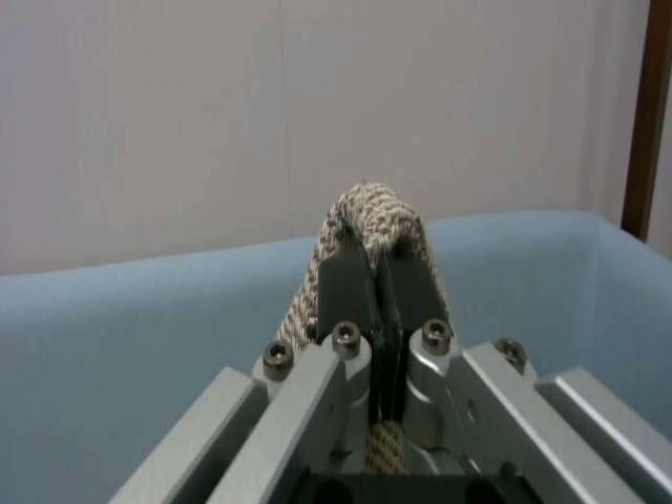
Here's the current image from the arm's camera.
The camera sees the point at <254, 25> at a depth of 61.5 centimeters.
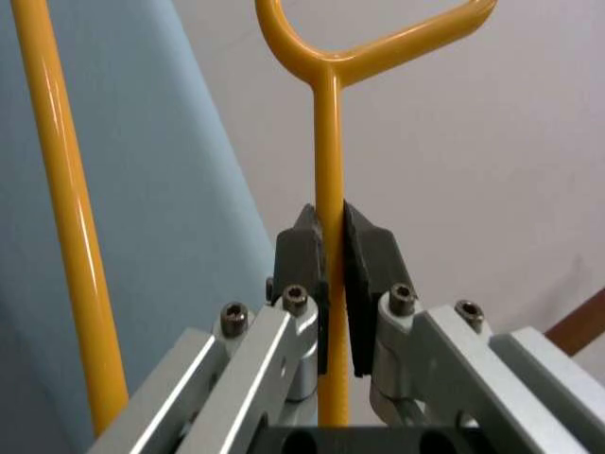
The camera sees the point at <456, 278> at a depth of 72.0 centimeters.
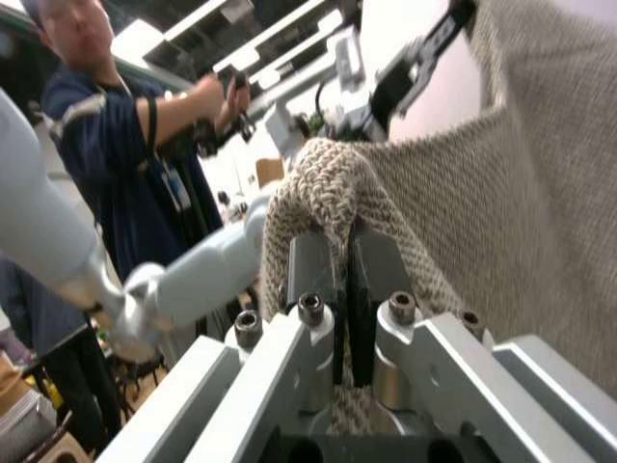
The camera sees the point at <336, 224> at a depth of 12.1 centimeters.
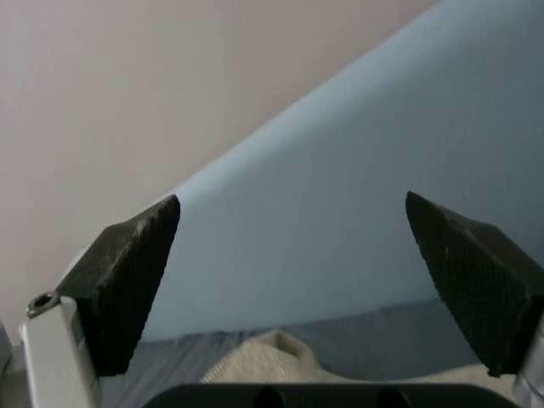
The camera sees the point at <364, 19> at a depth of 55.1 centimeters.
